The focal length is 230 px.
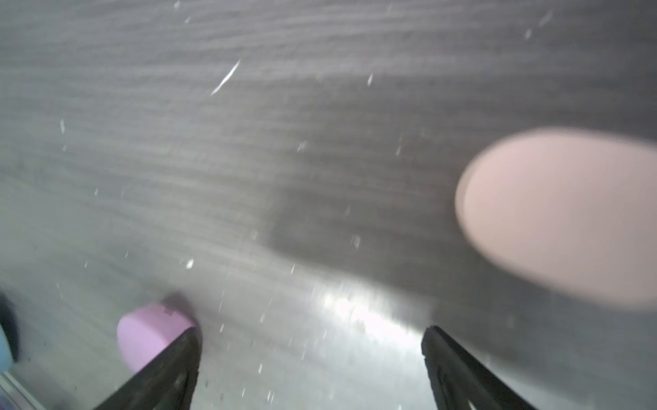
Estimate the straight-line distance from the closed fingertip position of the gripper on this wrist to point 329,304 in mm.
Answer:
32

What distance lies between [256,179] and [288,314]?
7.7 cm

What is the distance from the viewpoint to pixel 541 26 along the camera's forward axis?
8.2 cm

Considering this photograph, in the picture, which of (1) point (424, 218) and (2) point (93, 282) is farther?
(2) point (93, 282)

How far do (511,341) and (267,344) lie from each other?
12.6cm

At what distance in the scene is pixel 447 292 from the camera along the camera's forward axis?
4.05 inches

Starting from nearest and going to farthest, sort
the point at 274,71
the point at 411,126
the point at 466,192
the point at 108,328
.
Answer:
the point at 466,192, the point at 411,126, the point at 274,71, the point at 108,328

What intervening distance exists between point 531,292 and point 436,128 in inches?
2.85

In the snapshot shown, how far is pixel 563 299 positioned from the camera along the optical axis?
88 mm

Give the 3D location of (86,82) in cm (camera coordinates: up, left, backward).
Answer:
(9.4, 18.4, -18.5)

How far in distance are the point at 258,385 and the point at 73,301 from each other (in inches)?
8.94

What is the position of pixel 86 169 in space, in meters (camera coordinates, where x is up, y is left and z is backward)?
(0.030, 0.197, -0.199)

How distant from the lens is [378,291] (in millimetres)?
115

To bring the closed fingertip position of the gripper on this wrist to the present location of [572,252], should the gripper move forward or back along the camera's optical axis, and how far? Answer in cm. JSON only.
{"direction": "back", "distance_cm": 2.6}

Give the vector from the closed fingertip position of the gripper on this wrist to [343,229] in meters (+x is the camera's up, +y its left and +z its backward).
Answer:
(0.039, -0.015, -0.023)

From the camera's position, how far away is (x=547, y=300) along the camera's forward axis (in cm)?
9.0

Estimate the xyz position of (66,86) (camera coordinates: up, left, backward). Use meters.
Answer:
(0.097, 0.212, -0.196)

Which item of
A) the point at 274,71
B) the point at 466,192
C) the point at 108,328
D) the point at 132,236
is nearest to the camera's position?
the point at 466,192

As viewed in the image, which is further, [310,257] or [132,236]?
[132,236]

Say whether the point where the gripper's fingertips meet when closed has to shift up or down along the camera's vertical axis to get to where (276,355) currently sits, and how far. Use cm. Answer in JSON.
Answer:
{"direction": "down", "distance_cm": 3.6}

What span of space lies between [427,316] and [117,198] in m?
0.233

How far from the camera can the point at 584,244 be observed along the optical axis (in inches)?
2.65

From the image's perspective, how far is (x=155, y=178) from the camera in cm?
16.7

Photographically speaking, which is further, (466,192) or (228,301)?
(228,301)

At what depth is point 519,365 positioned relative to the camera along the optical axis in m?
0.096

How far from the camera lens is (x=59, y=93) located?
20.2 centimetres

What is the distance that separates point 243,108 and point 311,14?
0.183 feet
